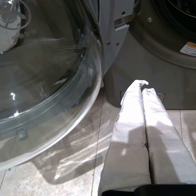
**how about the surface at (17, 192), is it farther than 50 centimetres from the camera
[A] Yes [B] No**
[A] Yes

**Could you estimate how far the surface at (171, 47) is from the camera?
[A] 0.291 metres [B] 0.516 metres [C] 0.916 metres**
[B] 0.516 metres

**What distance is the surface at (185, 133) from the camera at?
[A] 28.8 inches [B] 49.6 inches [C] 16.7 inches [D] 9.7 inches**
[A] 28.8 inches

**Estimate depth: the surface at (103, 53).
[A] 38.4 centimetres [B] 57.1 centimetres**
[A] 38.4 centimetres

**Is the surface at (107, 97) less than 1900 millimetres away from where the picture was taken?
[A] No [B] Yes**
[B] Yes

